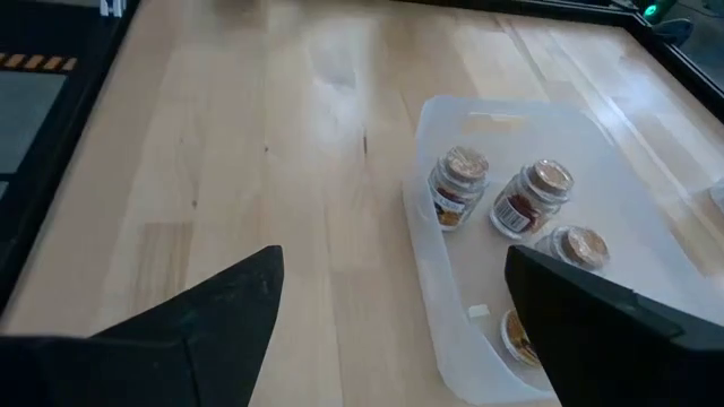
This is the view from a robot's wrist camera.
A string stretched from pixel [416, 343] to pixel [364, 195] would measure 121 mm.
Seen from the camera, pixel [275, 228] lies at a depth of 268 mm.
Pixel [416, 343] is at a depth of 236 mm.
